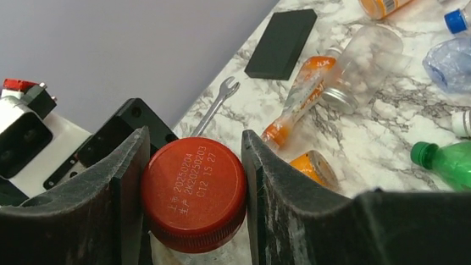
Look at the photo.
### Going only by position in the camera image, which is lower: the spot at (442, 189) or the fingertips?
The spot at (442, 189) is lower in the camera image.

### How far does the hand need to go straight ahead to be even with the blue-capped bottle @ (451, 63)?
Looks like 21.3cm.

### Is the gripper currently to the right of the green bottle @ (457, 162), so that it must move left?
no

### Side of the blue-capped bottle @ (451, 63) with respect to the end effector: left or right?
Confirmed: right.

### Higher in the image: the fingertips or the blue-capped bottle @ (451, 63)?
The blue-capped bottle @ (451, 63) is higher in the image.

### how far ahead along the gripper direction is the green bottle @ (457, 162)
8.4cm more.

